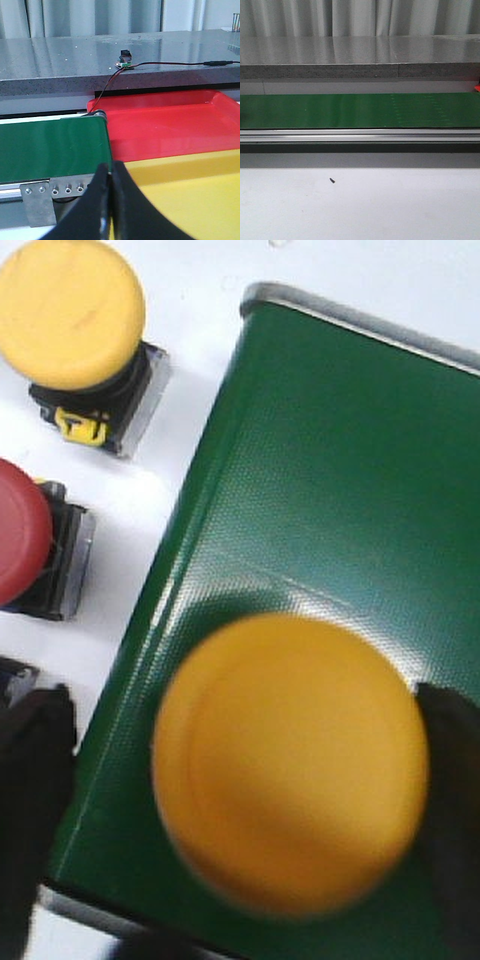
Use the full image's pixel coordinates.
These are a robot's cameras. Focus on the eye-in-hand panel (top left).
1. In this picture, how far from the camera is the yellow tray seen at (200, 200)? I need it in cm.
34.4 centimetres
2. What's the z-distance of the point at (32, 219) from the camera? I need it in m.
0.303 metres
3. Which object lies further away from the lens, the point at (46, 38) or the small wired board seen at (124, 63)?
the point at (46, 38)
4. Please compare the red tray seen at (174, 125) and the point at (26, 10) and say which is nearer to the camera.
the red tray seen at (174, 125)
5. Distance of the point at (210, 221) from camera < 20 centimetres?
no
